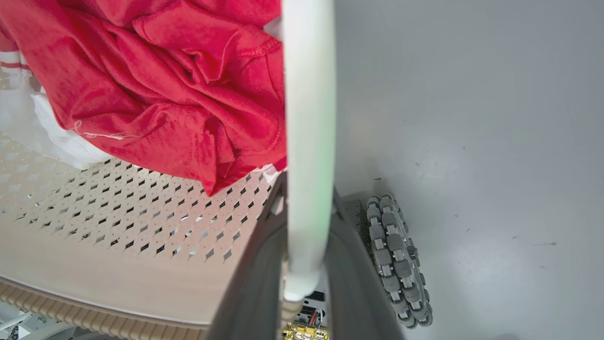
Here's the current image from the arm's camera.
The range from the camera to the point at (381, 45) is 40.7 centimetres.
